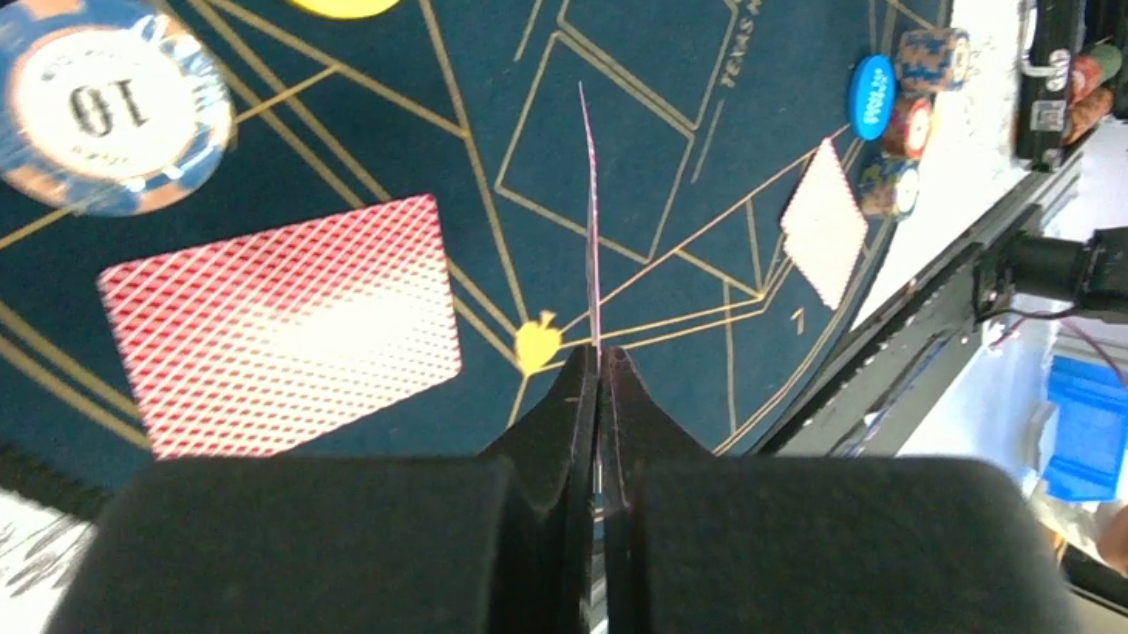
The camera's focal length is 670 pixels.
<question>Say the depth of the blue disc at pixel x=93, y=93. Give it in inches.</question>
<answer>Approximately 4.7 inches.</answer>
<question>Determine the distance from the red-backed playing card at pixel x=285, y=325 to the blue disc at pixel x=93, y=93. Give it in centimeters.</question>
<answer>Roughly 8.0 centimeters in a straight line.</answer>
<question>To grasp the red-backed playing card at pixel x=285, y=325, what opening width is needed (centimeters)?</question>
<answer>I'd estimate 6.2 centimeters.</answer>
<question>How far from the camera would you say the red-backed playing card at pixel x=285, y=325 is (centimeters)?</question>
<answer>I'd say 18.3 centimeters.</answer>
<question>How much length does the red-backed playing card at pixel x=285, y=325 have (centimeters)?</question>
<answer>around 8.9 centimeters</answer>
